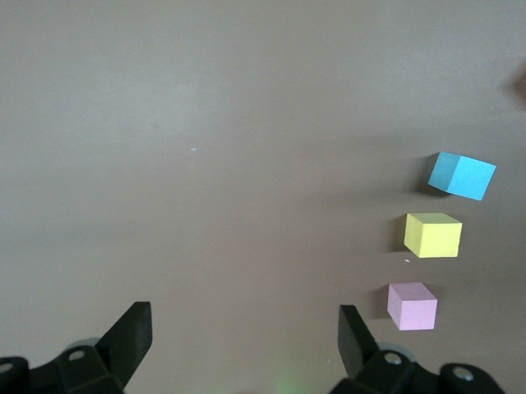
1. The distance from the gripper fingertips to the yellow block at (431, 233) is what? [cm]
around 44.1 centimetres
